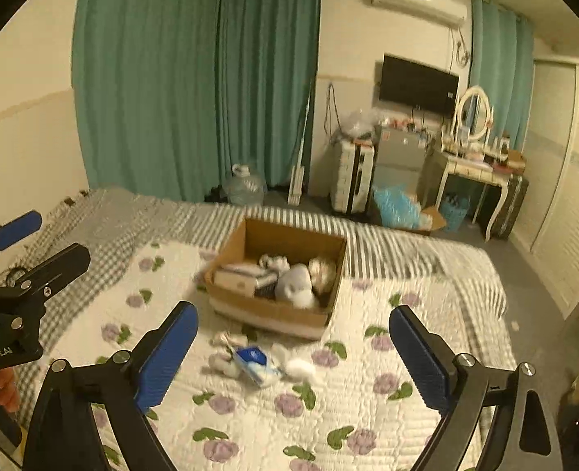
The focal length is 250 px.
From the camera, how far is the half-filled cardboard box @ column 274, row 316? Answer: 0.394 meters
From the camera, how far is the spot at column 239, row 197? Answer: 1.816 meters
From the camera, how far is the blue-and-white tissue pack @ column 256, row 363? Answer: 0.352 meters
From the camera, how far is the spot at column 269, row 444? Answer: 0.267 meters
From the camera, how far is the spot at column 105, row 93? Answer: 0.841 meters
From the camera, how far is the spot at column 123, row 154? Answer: 1.112 meters
